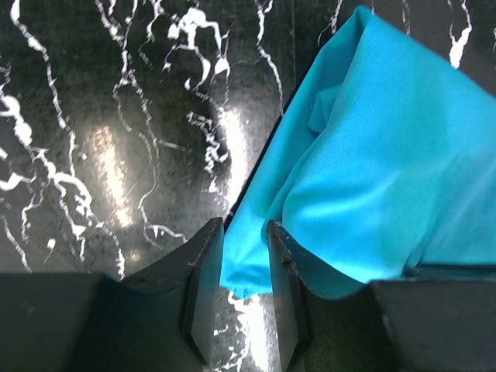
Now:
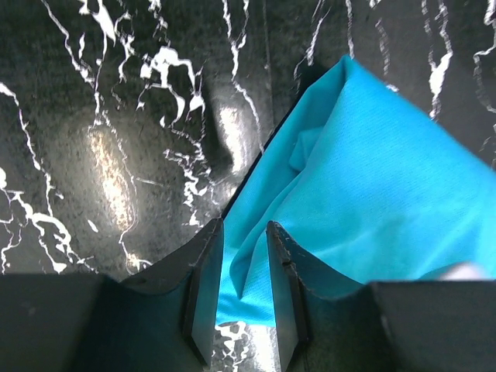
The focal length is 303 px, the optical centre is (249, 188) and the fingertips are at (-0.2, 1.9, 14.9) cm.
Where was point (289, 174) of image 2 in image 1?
[309, 137]
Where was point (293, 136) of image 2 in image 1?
[311, 98]
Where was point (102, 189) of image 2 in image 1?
[125, 151]
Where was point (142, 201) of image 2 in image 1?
[164, 164]
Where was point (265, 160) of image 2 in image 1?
[285, 123]
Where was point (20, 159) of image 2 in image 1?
[46, 116]
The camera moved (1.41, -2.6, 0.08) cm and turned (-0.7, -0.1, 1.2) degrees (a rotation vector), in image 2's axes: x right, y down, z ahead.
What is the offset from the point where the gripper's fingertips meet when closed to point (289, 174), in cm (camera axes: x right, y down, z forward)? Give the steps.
In image 1: (309, 137)
Lens distortion: small
Without the rotation = (309, 137) rotated by (0.7, 0.1, -1.2) degrees = (309, 132)
Disparity in y = 132 - 174 = -42 px
Pixels from centre = 132 - 188 = -56 px
Depth = (focal length * move down - pixels from centre * move ahead) / disparity = (303 * (-2.6) - (-56) * 0.08) / (-42) = (-787.8 - (-4.48)) / (-42) = -783.32 / (-42) = 18.7 cm
Right of the camera = (x - centre x) * depth / focal length = (289 - 249) * 18.7 / 303 = 2.5 cm
Down from the camera = (y - centre y) * depth / focal length = (174 - 188) * 18.7 / 303 = -0.9 cm
From the fingertips = (right, down, depth) - fingertips = (2.5, -0.9, 18.7) - (-0.2, 1.9, 14.9) = (2.7, -2.8, 3.8) cm
Is that point where the fingertips would close? no
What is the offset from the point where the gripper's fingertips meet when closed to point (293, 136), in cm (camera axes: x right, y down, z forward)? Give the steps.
In image 1: (311, 98)
Lens distortion: small
Without the rotation = (311, 98) rotated by (0.7, 0.1, -1.2) degrees = (310, 93)
Disparity in y = 93 - 136 = -43 px
Pixels from centre = 93 - 188 = -95 px
Depth = (focal length * move down - pixels from centre * move ahead) / disparity = (303 * (-2.6) - (-95) * 0.08) / (-43) = (-787.8 - (-7.6)) / (-43) = -780.2 / (-43) = 18.1 cm
Right of the camera = (x - centre x) * depth / focal length = (293 - 249) * 18.1 / 303 = 2.6 cm
Down from the camera = (y - centre y) * depth / focal length = (136 - 188) * 18.1 / 303 = -3.1 cm
From the fingertips = (right, down, depth) - fingertips = (2.6, -3.1, 18.1) - (-0.2, 1.9, 14.9) = (2.8, -5.0, 3.2) cm
Is that point where the fingertips would close? no
